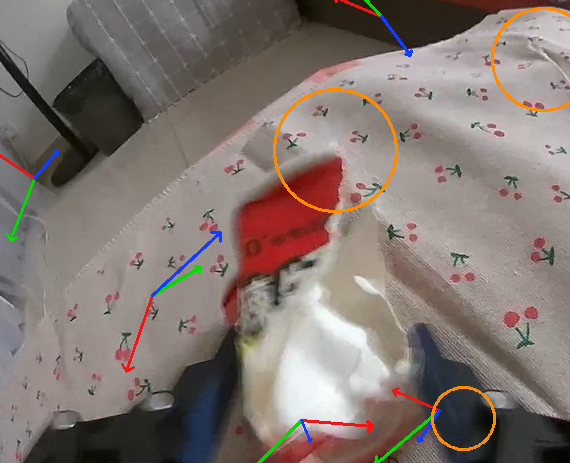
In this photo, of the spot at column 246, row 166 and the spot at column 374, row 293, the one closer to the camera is the spot at column 374, row 293.
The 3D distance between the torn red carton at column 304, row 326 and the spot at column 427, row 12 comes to 691 mm.
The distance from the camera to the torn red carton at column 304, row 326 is 81 mm.
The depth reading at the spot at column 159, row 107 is 1061 mm.
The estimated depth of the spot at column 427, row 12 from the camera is 534 mm.
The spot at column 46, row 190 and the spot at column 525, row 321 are 1556 mm apart.
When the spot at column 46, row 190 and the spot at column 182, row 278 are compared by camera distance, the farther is the spot at column 46, row 190.
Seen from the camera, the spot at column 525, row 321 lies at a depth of 100 mm.
